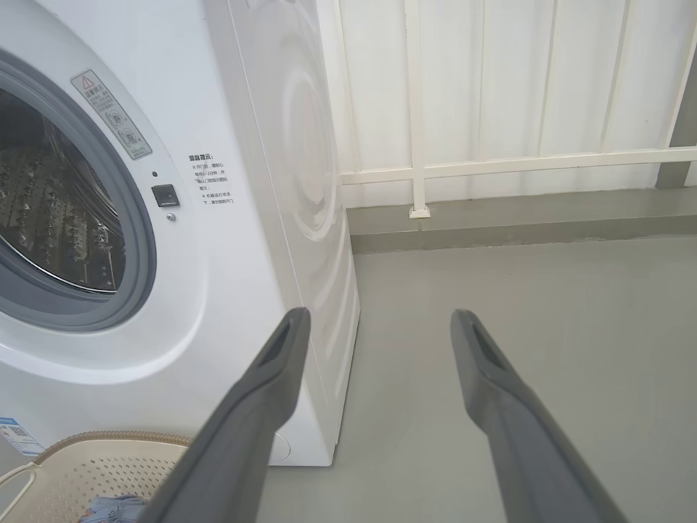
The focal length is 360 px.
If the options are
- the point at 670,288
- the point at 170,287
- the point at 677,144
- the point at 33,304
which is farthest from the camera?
the point at 677,144

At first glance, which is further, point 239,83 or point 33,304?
point 33,304

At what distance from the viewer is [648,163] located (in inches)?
42.77

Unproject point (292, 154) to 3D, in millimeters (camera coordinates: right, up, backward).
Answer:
(-69, 130, -452)

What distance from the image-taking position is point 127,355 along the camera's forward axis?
49.1 cm

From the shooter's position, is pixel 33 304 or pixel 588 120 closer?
pixel 33 304

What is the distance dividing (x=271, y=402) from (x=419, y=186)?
119.9 centimetres

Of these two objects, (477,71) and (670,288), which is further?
(477,71)

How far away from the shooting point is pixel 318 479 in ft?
1.786

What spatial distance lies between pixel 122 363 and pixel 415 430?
1.528 ft

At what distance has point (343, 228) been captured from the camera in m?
0.769

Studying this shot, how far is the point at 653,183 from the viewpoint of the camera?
3.981 feet

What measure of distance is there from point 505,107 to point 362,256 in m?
0.646

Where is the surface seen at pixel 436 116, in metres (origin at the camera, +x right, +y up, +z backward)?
(0.278, 0.457, -1.151)

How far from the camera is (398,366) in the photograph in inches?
28.96

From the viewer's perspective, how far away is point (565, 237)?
110.0cm

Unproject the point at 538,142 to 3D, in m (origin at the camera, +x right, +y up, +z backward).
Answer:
(0.603, 0.378, -1.128)

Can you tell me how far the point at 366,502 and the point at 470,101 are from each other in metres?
1.107

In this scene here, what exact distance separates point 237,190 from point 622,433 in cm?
66.9

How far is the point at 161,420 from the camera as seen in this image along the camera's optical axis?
0.523 metres

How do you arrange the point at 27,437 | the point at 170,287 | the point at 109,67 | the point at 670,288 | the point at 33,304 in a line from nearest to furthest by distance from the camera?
1. the point at 109,67
2. the point at 170,287
3. the point at 33,304
4. the point at 27,437
5. the point at 670,288

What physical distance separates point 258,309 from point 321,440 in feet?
0.802

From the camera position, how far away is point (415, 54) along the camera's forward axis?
3.366ft
